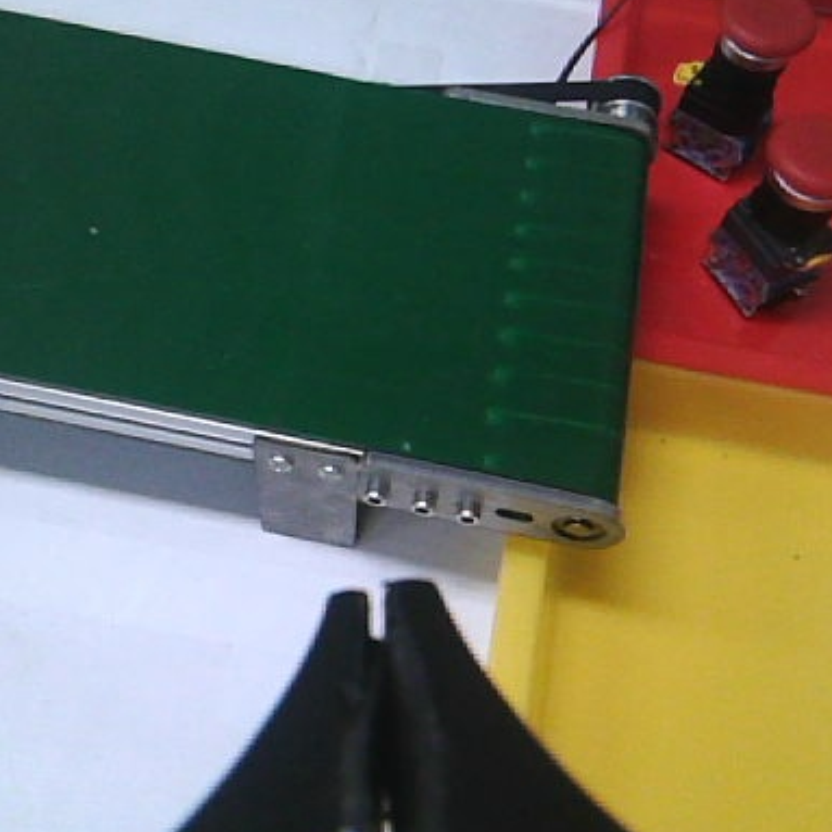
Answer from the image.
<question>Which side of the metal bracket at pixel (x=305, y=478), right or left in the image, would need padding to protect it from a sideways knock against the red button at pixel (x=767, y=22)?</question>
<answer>right</answer>
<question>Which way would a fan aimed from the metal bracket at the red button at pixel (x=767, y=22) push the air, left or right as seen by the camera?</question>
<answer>right</answer>
